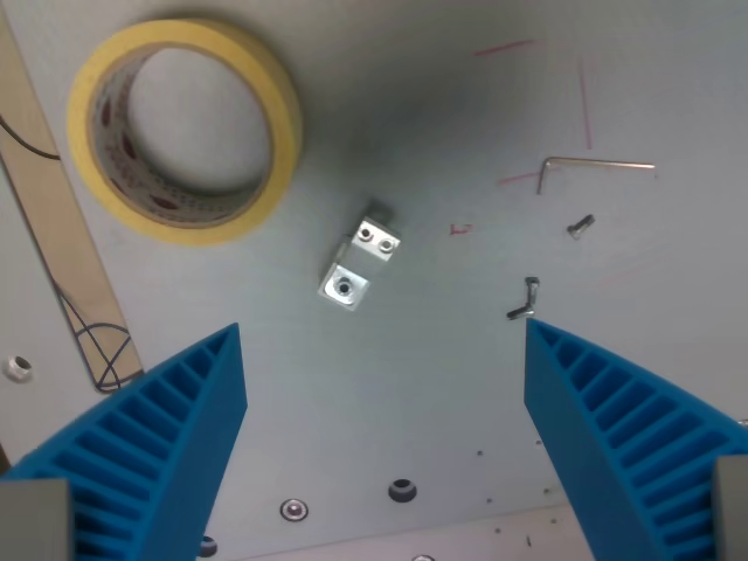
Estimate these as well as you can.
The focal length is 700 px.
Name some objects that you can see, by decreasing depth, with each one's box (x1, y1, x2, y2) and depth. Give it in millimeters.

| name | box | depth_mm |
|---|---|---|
| small metal screw | [280, 499, 309, 522] | 450 |
| metal nut | [2, 356, 33, 383] | 414 |
| small metal screw | [567, 214, 595, 241] | 378 |
| wooden strip | [0, 9, 141, 380] | 371 |
| silver metal bracket | [318, 217, 401, 311] | 356 |
| yellow masking tape roll | [68, 20, 302, 245] | 323 |

